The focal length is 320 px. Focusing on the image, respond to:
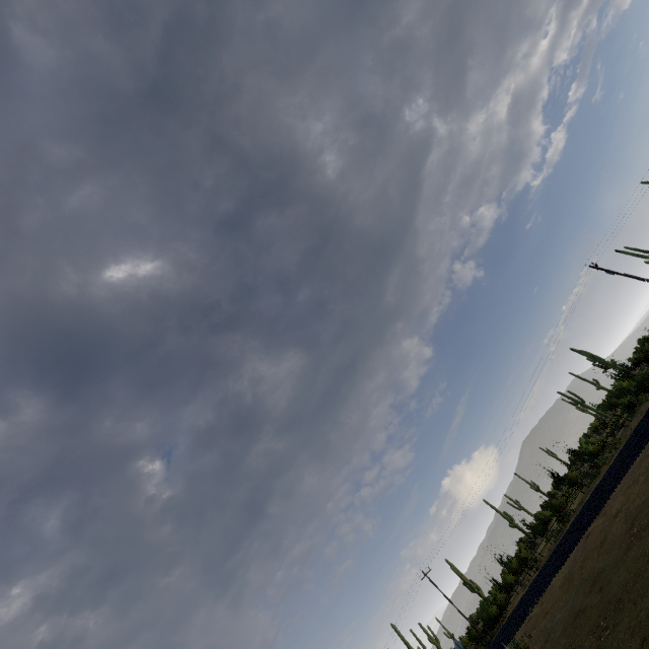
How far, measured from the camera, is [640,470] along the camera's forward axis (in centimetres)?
1625

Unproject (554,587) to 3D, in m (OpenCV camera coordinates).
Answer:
(13.69, 15.69, 19.34)

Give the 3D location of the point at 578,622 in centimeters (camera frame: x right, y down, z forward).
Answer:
(1013, 1187, 1294)

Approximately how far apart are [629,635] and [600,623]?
2719mm

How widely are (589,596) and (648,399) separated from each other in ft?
65.2

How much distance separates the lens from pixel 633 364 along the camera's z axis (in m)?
47.4

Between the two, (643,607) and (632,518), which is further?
(632,518)

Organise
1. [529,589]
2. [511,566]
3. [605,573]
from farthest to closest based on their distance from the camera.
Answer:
[511,566]
[529,589]
[605,573]

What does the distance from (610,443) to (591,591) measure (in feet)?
61.6

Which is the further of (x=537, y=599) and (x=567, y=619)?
(x=537, y=599)

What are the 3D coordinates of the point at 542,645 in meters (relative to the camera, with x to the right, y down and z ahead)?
(10.37, 15.30, 15.47)

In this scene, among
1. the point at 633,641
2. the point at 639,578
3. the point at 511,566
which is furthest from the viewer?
the point at 511,566

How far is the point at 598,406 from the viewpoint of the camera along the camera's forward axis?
6494 centimetres

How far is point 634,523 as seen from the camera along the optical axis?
13.1 m

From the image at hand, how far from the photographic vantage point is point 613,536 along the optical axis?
48.0 feet

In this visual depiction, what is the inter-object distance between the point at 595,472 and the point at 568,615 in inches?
721

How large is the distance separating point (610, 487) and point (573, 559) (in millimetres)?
4915

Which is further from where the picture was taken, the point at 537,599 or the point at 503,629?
the point at 503,629

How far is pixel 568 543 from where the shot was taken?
2272 cm

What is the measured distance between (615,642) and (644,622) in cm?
154

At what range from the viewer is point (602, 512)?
1861 cm

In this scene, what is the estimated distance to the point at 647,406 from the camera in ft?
82.5

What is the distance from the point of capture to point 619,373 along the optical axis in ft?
160
